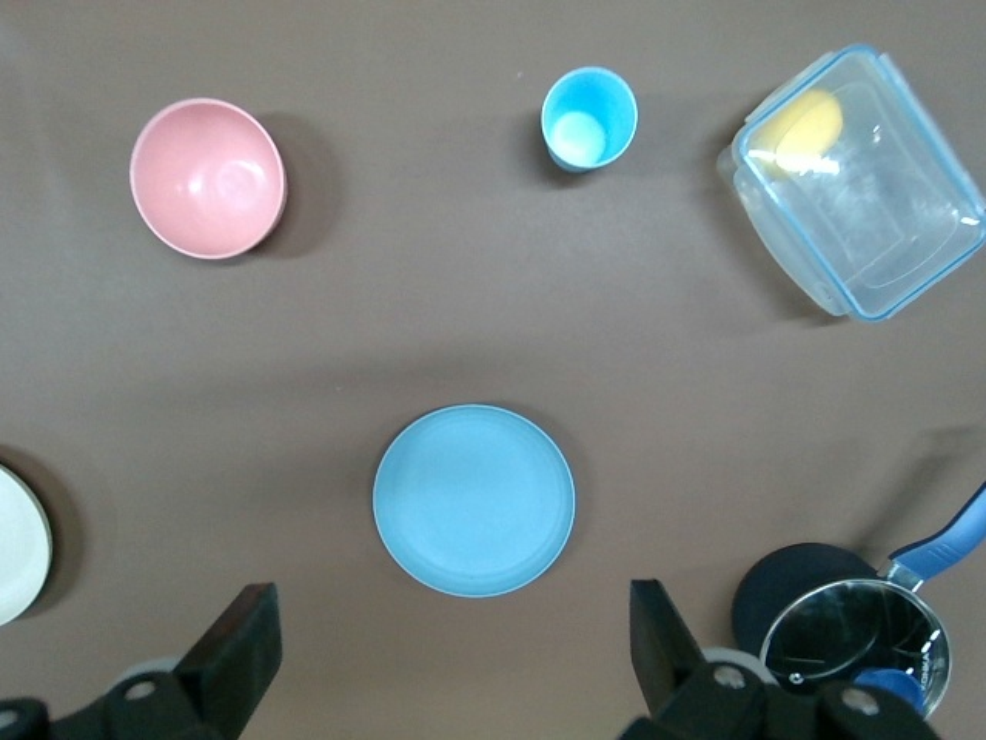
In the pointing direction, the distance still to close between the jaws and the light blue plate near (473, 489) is 43.3 cm.
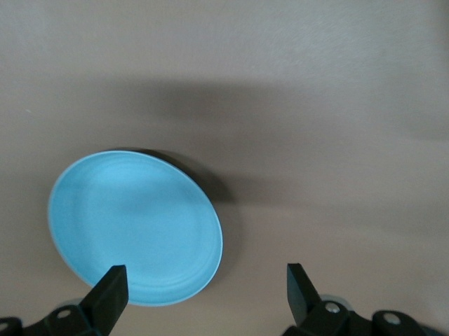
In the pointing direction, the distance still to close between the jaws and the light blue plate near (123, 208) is 15.6 cm.
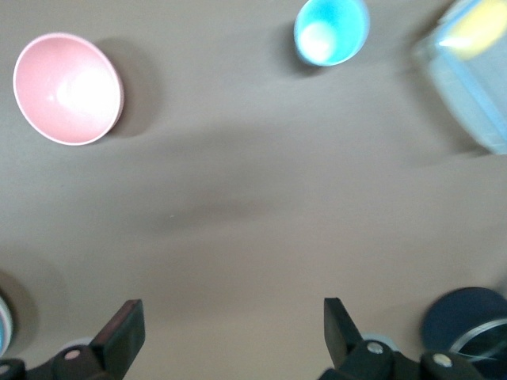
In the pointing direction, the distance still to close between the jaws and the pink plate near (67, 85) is 28.4 cm.
